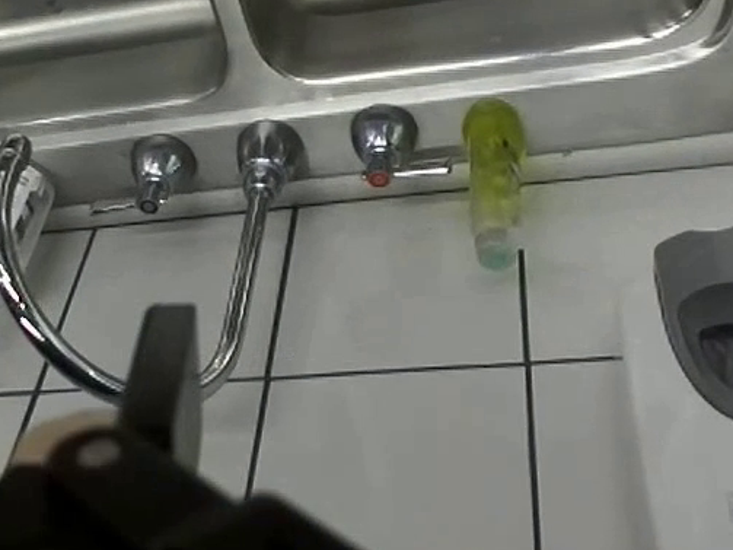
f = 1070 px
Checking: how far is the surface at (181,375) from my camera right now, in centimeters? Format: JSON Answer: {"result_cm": 13.5}
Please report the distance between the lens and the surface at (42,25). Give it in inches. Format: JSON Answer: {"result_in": 39.0}
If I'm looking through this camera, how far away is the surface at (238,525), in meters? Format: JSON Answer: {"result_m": 0.096}
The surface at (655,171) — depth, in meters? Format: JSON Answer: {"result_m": 0.946}
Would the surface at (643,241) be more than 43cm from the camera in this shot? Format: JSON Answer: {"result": true}
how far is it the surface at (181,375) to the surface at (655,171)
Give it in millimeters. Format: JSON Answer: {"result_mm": 862}
